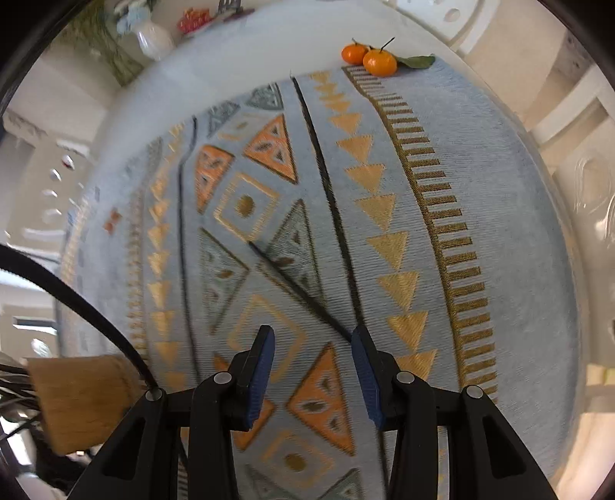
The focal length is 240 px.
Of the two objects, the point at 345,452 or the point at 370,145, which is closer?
the point at 345,452

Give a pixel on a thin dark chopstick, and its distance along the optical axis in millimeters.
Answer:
(300, 292), 165 millimeters

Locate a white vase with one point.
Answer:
(153,39)

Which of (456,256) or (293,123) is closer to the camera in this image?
(456,256)

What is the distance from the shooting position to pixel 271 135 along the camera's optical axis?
0.194m

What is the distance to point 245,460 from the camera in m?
0.151

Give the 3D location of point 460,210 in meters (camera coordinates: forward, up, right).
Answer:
(0.149, 0.047, 0.115)

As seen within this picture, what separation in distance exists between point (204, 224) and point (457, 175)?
0.219 m

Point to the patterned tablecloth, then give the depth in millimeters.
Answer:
(480, 192), 147 millimeters

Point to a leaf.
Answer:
(419, 62)

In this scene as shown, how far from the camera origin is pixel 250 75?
23.6cm

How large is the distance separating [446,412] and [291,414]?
4.81 inches

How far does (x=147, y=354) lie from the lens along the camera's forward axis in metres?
0.183

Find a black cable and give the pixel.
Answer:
(77,300)

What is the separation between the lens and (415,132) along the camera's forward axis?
166 millimetres

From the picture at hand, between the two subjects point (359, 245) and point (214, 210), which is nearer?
point (359, 245)

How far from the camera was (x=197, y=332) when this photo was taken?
0.176m

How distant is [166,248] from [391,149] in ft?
0.720

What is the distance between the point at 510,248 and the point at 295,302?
0.573ft

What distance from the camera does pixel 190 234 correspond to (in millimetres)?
192

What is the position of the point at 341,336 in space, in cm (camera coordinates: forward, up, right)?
(15.5, -4.3, 2.2)

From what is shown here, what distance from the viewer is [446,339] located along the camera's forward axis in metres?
0.139

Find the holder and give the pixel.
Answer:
[77,400]
